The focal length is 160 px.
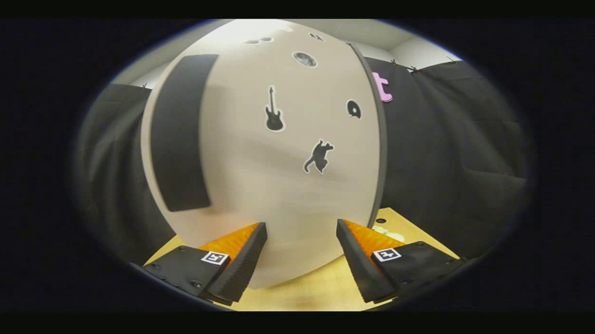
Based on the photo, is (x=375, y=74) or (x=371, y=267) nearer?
(x=371, y=267)

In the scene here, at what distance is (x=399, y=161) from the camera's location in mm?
858

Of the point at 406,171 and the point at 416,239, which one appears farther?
the point at 406,171

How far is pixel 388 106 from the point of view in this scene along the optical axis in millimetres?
811

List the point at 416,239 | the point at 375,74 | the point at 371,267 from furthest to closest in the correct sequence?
the point at 375,74 → the point at 416,239 → the point at 371,267

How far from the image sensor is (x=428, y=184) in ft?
2.79

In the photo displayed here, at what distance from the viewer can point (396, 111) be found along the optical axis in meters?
0.81

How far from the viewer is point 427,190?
85.7cm

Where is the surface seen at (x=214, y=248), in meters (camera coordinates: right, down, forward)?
(-0.060, 0.067, 0.086)

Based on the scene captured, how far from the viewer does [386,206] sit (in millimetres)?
920

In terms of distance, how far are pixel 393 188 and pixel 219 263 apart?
3.531 feet

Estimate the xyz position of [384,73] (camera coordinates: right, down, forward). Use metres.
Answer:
(0.606, -0.760, 0.779)

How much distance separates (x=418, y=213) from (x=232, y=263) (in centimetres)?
132.1

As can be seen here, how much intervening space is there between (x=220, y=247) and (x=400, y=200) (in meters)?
1.14

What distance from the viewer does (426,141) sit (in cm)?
81.5

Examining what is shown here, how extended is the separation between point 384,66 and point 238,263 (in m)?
1.33

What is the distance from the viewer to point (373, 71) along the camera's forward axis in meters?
0.78
